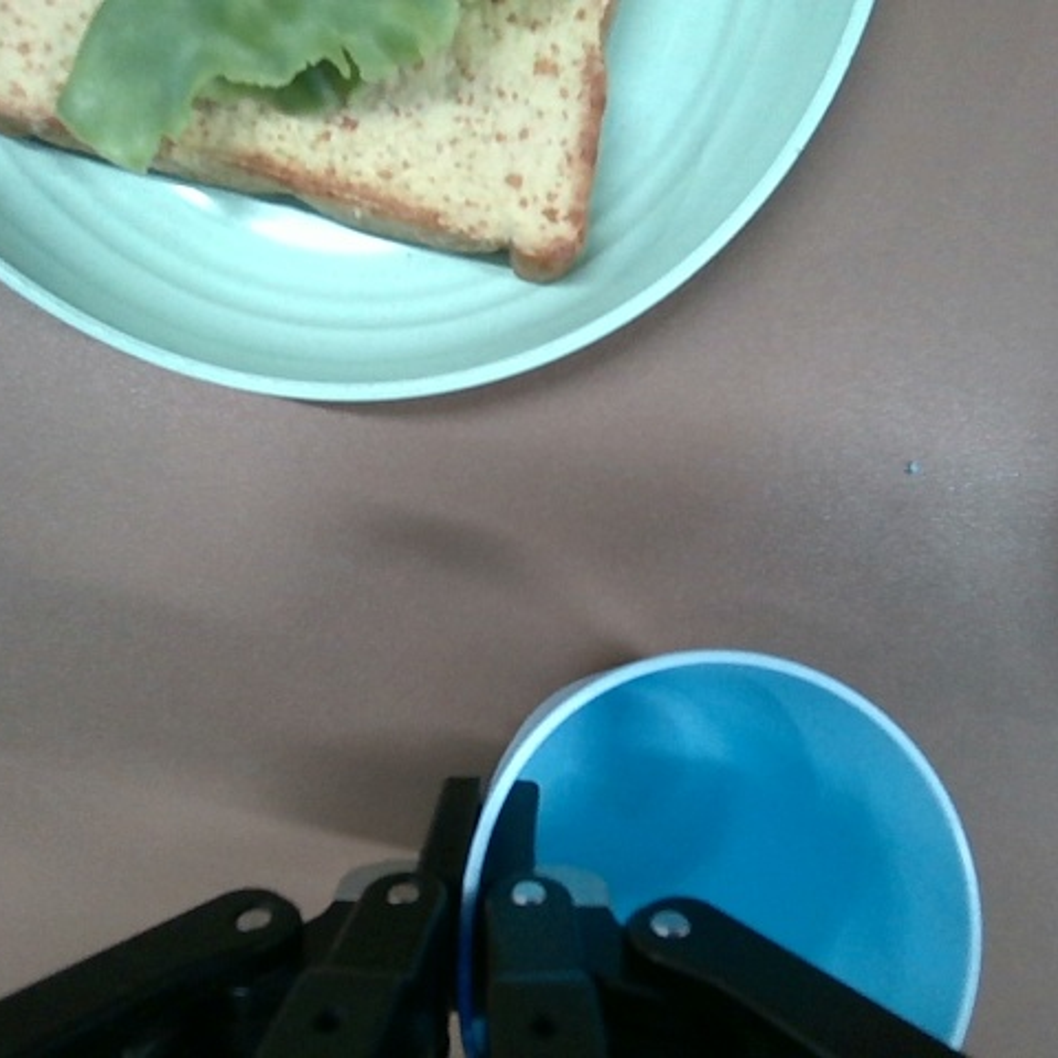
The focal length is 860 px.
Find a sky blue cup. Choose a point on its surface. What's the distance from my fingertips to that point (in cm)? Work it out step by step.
Where the fingertips would meet: at (486, 861), depth: about 16.4 cm
Sky blue cup: at (737, 781), depth: about 18.5 cm
Ahead = object depth - fingertip depth = 18.5 - 16.4 = 2.1 cm
Right of the fingertips: about 5.3 cm
Down from the fingertips: about -1.0 cm
Total distance = sqrt(ahead^2 + right^2 + down^2) = sqrt(2.1^2 + 5.3^2 + (-1.0)^2) = 5.8 cm
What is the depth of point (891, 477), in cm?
19.7
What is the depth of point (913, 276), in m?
0.19
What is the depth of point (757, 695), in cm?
16.8
